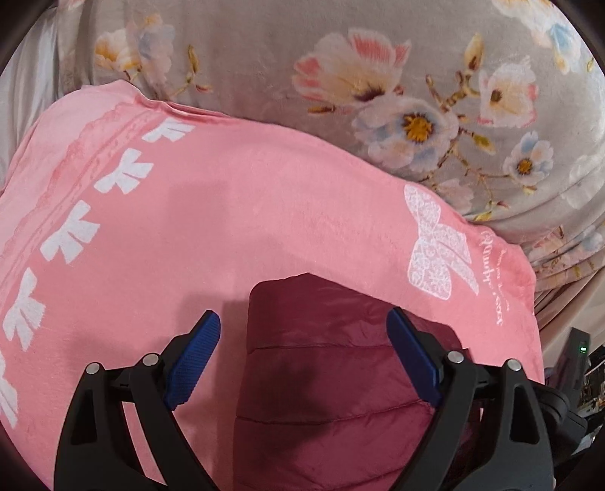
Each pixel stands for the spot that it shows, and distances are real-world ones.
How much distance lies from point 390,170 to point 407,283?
279 mm

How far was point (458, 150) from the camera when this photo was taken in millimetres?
381

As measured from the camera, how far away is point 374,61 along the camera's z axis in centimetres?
27.4

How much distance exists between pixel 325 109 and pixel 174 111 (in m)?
0.339

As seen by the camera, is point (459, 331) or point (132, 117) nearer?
point (459, 331)

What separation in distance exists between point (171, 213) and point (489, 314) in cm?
61.9

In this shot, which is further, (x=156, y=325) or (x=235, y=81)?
(x=235, y=81)

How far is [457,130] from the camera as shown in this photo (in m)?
0.342

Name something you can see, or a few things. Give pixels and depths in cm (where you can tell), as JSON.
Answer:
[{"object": "pink blanket", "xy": [189, 226], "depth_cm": 29.6}, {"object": "maroon quilted jacket", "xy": [321, 381]}, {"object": "floral bedcover", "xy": [264, 49], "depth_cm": 28.4}]

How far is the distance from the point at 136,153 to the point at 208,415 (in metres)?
0.431

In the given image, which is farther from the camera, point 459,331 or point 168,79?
point 168,79

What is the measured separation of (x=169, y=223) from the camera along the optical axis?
0.290m

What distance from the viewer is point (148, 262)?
24.7cm

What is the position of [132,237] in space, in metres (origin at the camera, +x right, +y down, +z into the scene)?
(-0.230, -0.012, 0.259)

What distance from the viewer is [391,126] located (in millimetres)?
390

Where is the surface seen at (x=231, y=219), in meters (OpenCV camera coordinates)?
(-0.100, -0.038, 0.321)

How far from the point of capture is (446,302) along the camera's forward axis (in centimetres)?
33.9

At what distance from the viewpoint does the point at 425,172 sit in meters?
0.468
